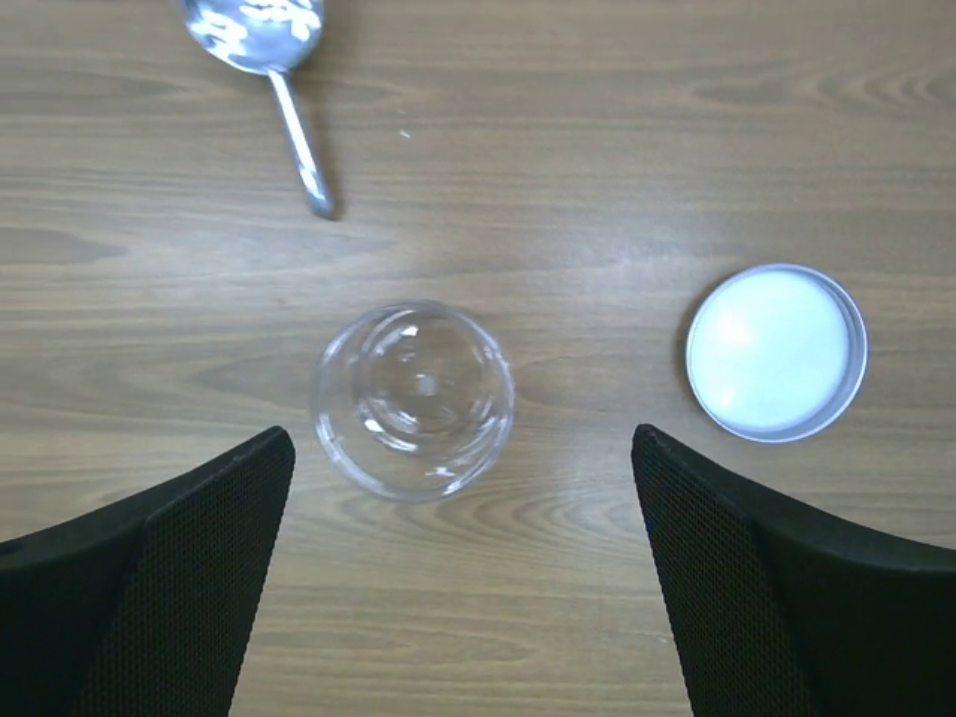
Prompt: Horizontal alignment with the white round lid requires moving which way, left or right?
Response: right

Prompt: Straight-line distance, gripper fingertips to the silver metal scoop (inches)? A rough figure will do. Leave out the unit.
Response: 8

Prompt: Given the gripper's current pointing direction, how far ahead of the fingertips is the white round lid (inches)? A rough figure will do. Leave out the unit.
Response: 4

